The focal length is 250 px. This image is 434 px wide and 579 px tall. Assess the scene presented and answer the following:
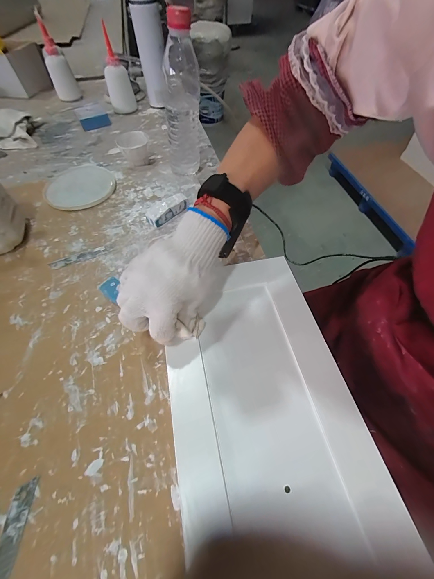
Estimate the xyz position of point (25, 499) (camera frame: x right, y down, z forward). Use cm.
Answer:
(-16.6, 18.2, 21.9)

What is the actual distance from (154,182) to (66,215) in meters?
0.167

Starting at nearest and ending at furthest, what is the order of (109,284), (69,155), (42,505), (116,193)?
(42,505) → (109,284) → (116,193) → (69,155)

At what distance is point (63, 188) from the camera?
457 mm

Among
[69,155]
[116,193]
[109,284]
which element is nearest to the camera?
[109,284]

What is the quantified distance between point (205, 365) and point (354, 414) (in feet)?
0.494

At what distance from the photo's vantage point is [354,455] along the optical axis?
22.3cm

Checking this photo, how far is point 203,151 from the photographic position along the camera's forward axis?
554 millimetres

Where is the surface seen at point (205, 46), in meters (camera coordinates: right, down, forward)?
(-0.083, -1.787, 1.859)

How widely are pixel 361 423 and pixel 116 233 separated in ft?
1.321

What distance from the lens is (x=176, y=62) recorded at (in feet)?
1.199

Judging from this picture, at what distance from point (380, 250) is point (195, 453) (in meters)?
1.557

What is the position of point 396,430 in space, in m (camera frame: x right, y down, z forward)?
(0.198, 0.156, 0.279)

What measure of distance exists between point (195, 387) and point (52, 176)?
0.511m

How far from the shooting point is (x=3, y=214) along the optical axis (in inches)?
14.20

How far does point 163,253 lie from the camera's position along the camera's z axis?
25.1 centimetres

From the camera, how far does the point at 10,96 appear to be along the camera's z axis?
2.445 ft

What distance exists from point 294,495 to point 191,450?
0.094 m

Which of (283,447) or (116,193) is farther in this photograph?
(116,193)

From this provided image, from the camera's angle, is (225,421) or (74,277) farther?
(74,277)

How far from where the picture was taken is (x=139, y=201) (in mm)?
452

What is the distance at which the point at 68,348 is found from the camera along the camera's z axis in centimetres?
29.8
